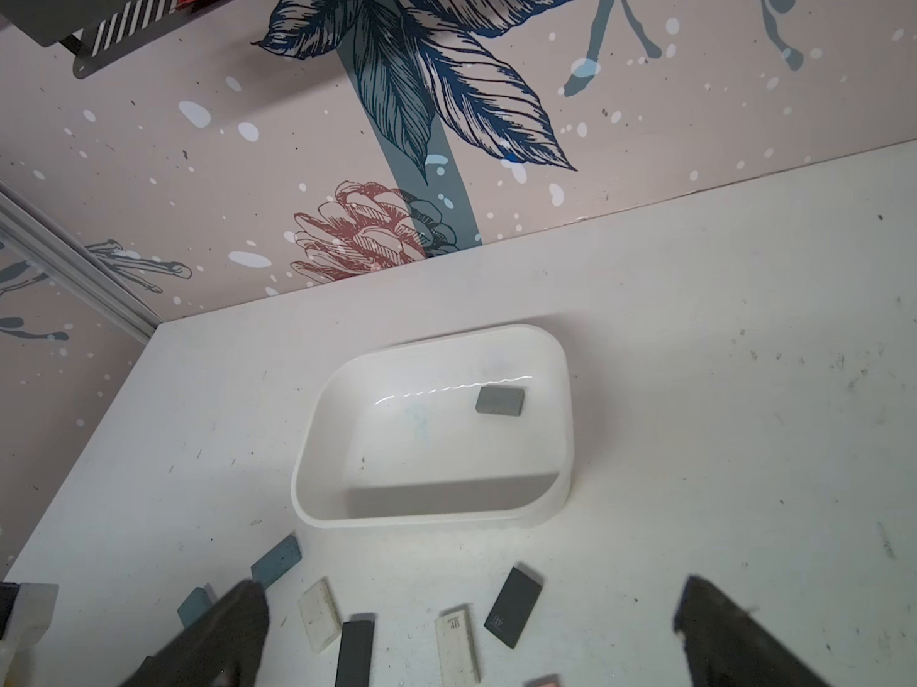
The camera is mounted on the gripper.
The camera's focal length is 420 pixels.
Moving straight along its axis, the tool tip reaches the level of the blue eraser at (281, 559) after 21 centimetres.
Distance from the claw tips to the dark grey eraser at (499, 399) is estimated at 32 centimetres.
To line up with the black eraser at (520, 593), the gripper must shift right.
Measured along the approach axis, the fingertips are short of the black eraser at (520, 593) by 15 centimetres.
